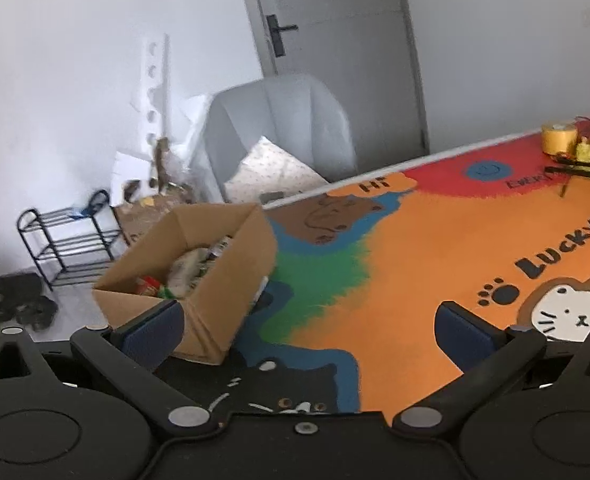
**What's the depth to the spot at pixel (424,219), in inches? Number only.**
22.9

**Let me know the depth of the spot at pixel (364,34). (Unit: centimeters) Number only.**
191.3

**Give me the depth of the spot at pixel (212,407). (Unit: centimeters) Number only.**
37.2

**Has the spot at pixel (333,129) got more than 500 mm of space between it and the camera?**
yes

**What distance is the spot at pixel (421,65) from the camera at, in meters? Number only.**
1.973

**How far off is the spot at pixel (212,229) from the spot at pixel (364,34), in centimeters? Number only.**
179.6

